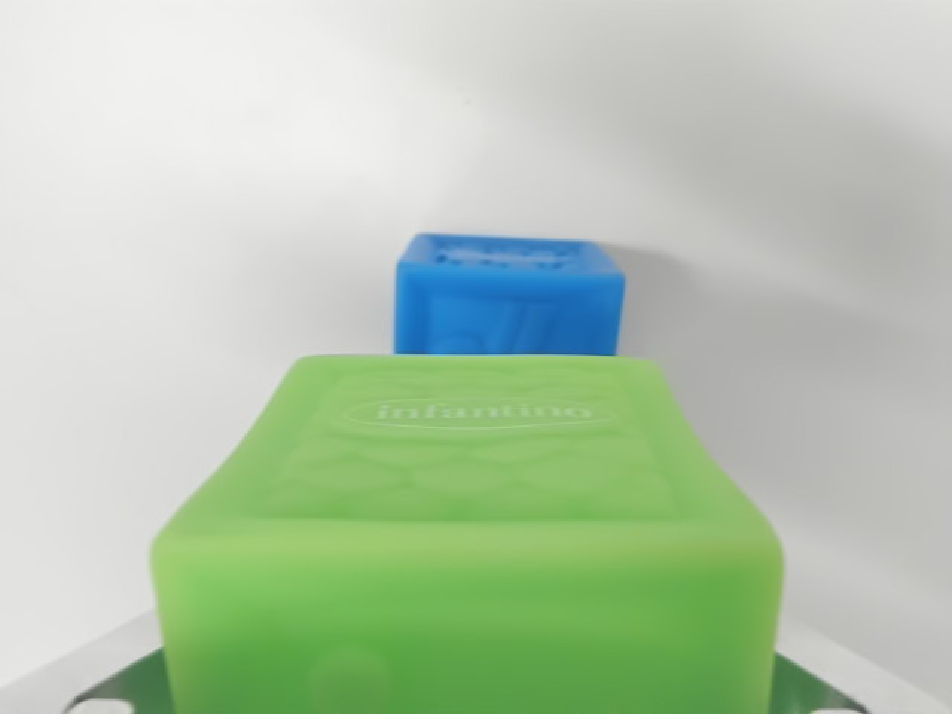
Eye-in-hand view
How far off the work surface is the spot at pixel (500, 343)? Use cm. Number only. 4.7
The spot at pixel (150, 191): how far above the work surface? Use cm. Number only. 0.0
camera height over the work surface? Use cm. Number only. 22.2
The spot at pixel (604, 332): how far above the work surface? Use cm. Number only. 4.9
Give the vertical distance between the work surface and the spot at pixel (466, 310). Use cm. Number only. 4.8
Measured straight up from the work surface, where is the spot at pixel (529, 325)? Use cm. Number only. 4.7
